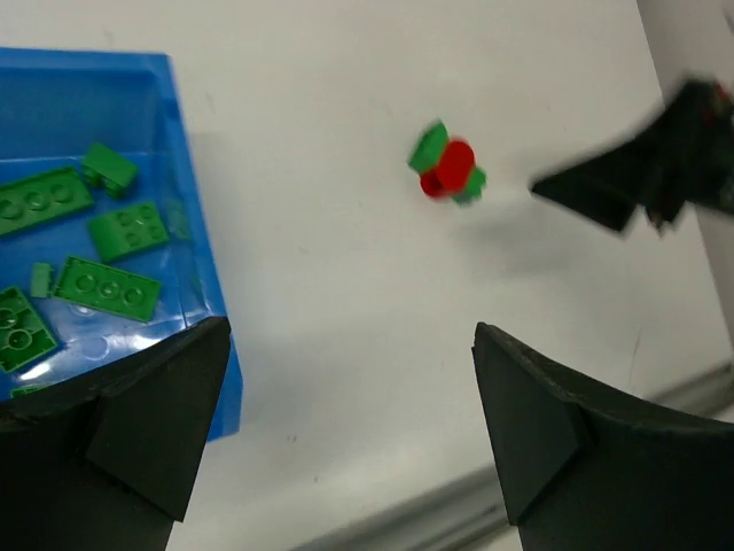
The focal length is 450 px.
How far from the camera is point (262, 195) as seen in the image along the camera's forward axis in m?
0.397

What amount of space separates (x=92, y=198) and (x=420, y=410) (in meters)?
0.330

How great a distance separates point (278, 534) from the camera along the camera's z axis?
1.161ft

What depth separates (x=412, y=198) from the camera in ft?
1.545

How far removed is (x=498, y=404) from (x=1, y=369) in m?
0.321

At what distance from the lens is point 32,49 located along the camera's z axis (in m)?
0.236

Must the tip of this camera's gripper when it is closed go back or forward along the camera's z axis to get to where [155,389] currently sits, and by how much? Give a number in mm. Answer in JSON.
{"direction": "back", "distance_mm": 50}

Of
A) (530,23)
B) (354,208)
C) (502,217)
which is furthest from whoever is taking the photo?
(530,23)

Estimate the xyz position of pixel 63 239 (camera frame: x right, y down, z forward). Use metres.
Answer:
(-0.218, -0.029, 0.320)

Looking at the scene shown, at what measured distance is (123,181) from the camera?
12.49 inches

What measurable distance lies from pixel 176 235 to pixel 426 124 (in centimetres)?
30.8

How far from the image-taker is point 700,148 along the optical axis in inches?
11.12

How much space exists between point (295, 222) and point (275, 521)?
249 millimetres

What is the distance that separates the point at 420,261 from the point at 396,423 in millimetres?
160

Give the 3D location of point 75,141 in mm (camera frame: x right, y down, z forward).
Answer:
(-205, -97, 313)

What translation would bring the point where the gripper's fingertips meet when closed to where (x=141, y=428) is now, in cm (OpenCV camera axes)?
(-4.1, 1.4, -5.6)

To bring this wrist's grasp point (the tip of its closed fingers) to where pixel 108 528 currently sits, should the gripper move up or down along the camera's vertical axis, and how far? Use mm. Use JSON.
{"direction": "down", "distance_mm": 30}

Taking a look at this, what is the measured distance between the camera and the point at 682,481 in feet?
0.174

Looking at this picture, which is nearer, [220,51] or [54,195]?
[54,195]

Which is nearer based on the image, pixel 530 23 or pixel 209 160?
pixel 209 160

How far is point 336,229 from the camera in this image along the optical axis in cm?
42.5

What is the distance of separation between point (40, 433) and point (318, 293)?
34.0cm

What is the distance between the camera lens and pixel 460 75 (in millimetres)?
535

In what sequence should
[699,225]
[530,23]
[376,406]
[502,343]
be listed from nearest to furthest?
[502,343] < [376,406] < [530,23] < [699,225]

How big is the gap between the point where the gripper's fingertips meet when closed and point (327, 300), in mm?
260

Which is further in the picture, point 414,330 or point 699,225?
point 699,225

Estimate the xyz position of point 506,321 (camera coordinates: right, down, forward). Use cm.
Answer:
(15.4, 4.7, 49.8)
